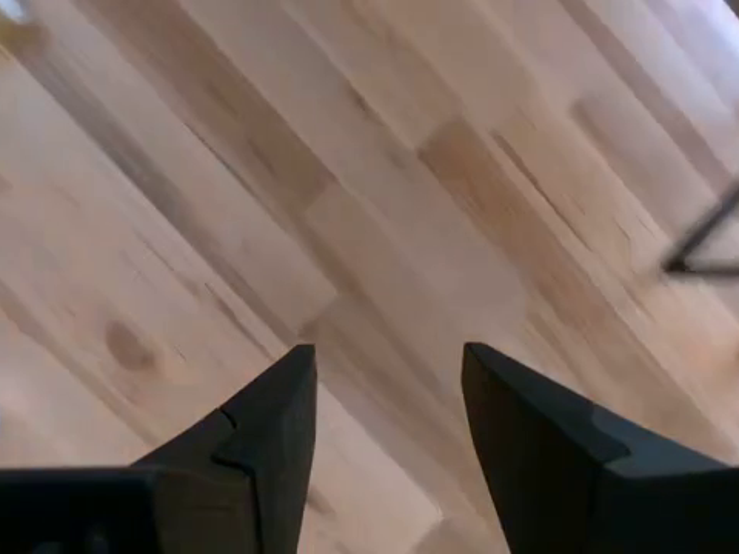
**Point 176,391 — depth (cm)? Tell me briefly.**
The camera is separated from point 176,391 by 27.6 cm.

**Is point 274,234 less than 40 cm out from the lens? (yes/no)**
Yes.

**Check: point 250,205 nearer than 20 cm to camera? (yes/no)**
No.

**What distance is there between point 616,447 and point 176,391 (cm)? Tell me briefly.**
distance from point 616,447 to point 176,391 is roughly 25.8 cm

